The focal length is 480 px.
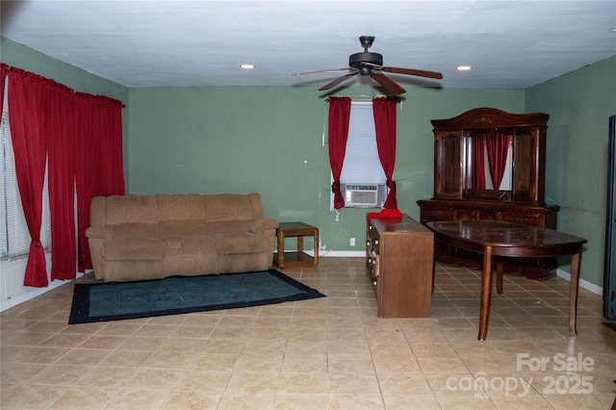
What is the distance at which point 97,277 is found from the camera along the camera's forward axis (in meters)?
5.15

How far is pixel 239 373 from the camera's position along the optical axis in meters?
2.95

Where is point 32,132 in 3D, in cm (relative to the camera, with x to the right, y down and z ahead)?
(-251, -66, 437)

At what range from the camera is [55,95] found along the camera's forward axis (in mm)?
4738

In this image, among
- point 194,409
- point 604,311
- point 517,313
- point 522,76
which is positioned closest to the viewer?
point 194,409

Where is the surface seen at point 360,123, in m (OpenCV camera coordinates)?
(0.72, -1.12, 6.60)

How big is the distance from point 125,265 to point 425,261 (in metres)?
3.14

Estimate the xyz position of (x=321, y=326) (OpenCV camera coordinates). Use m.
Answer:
(0.11, 0.97, 3.83)

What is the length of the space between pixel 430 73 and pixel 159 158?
13.9 feet

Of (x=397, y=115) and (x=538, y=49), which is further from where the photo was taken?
(x=397, y=115)

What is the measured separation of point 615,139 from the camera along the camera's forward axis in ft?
9.91

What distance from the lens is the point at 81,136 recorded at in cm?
524

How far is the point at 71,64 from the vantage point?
5.20m

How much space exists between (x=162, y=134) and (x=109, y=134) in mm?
899

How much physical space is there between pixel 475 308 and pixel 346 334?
140cm

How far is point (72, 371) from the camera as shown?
9.73ft

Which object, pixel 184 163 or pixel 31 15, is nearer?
pixel 31 15

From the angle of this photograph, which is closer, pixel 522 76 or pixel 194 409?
pixel 194 409

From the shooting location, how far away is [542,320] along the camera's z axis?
13.0 ft

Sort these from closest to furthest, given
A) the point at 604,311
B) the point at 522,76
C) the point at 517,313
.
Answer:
the point at 604,311 → the point at 517,313 → the point at 522,76

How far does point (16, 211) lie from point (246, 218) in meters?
2.50

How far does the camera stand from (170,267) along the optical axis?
5305 mm

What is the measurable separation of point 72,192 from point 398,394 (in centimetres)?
401
